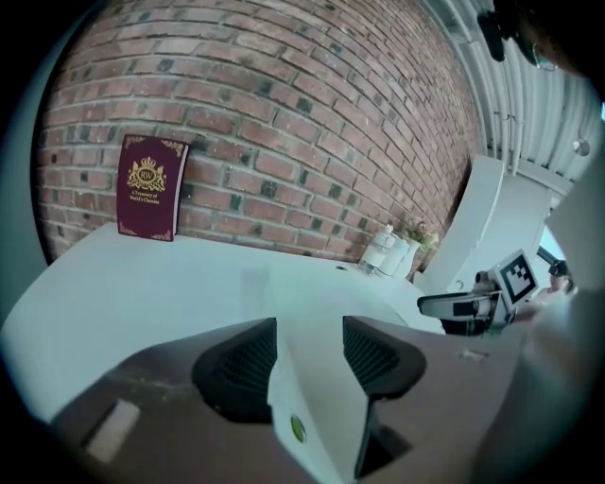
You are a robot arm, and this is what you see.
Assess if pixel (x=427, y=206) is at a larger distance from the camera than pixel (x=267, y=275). yes
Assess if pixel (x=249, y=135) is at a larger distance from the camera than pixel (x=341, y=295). no
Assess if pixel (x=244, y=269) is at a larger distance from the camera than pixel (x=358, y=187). no
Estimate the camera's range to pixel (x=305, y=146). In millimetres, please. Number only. 320
